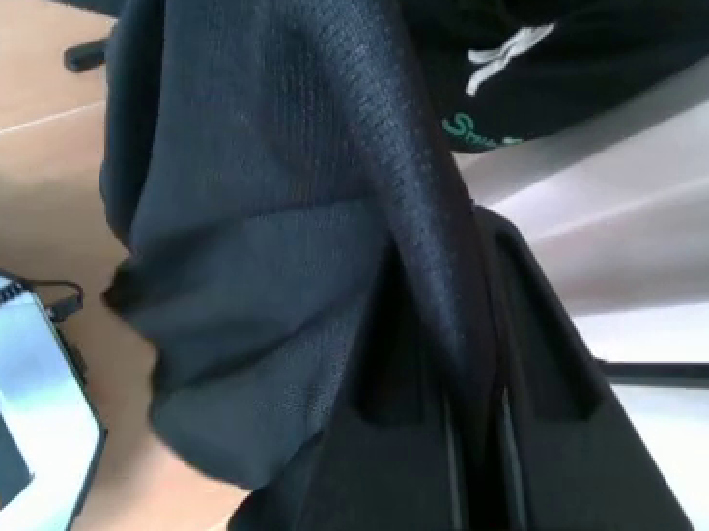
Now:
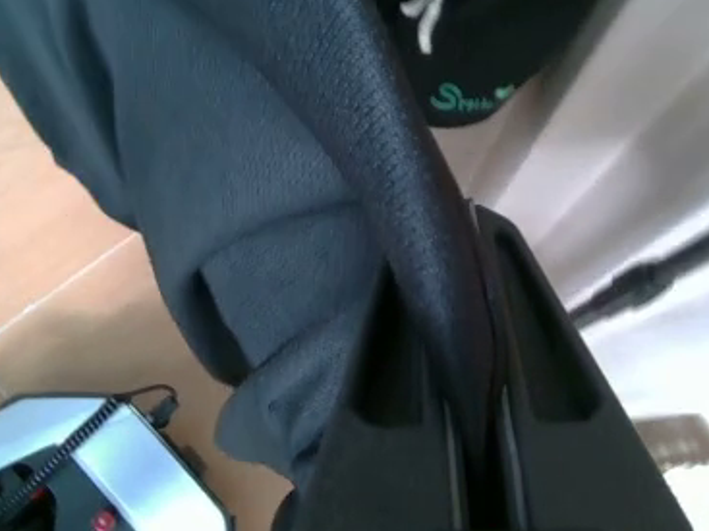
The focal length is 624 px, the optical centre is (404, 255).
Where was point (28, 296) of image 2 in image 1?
out of view
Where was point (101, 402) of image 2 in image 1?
[5, 283]
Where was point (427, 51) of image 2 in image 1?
[471, 92]
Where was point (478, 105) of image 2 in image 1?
[483, 141]
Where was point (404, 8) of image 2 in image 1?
[471, 55]
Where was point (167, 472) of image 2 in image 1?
[53, 369]
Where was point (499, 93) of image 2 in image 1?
[507, 140]
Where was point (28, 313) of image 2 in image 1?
out of view
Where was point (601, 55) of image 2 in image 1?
[612, 149]
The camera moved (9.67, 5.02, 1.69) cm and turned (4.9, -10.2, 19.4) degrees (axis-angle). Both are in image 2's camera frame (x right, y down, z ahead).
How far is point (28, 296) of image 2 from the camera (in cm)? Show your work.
Same point in image 1: out of view, so can't triangulate
Depth ≈ 109.5 cm
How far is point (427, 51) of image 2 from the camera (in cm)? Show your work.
Same point in image 1: (471, 92)
Lens distortion: small
Corrected for the turn = (471, 92) rotated by (-4.9, 10.2, -19.4) degrees = (532, 112)
Parallax in x = 532 − 427 = 105 px
Pixels from centre = 532 − 404 = 128 px
Depth = (focal length × move right − pixels from centre × move ahead) / parallax = (624 × 9.67 − 128 × 1.69) / 105 = (6034.08 − 216.32) / 105 = 5817.76 / 105 = 55.4 cm
